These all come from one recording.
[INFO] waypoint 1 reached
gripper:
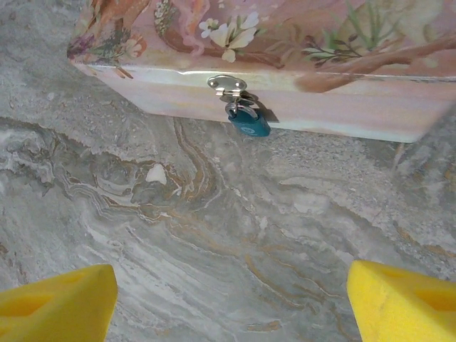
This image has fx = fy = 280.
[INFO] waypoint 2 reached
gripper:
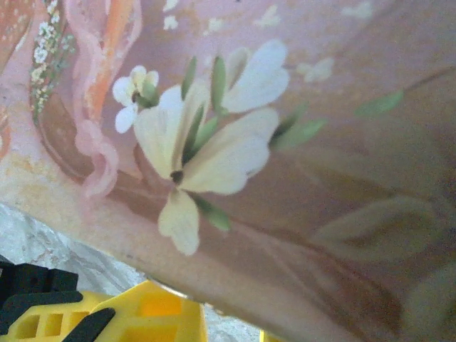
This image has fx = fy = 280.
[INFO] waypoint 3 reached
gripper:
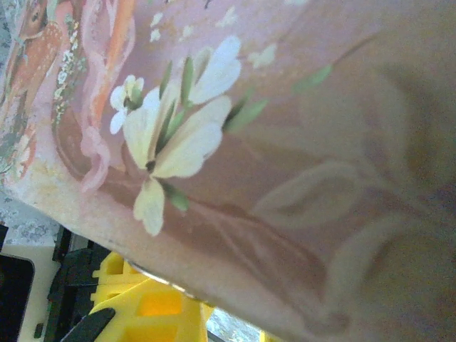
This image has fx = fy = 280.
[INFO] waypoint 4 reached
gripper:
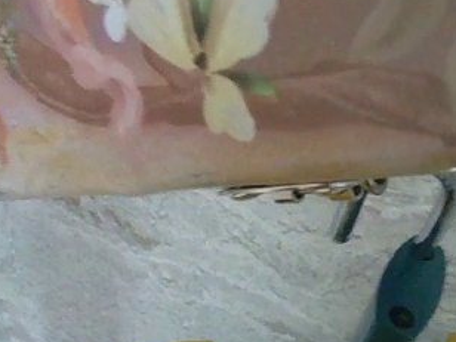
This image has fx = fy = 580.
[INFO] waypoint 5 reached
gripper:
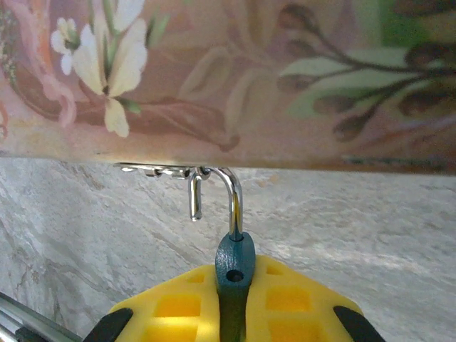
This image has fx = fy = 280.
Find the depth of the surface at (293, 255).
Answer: 5.4 inches
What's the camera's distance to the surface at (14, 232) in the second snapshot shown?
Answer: 16.4 inches
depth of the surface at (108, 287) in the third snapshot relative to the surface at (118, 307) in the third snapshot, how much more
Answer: 3.0 inches
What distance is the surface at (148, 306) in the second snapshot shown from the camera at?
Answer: 2.6 inches
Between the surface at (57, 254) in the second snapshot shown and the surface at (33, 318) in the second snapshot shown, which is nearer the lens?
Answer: the surface at (33, 318) in the second snapshot shown
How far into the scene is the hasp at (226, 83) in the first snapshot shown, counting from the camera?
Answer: 6.2 inches
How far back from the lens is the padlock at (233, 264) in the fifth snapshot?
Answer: 3.1 inches
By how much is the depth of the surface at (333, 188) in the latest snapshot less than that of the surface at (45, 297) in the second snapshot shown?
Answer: 0.9 inches
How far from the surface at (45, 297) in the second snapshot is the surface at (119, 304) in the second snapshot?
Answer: 4.4 inches
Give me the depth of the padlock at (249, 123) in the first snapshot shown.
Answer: 7.5 inches
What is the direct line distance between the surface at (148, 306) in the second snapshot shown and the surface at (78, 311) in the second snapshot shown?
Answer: 4.1 inches
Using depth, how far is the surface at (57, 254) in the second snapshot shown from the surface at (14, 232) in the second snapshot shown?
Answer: 4.7 inches
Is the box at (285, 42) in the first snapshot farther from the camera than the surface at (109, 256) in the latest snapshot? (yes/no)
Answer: no
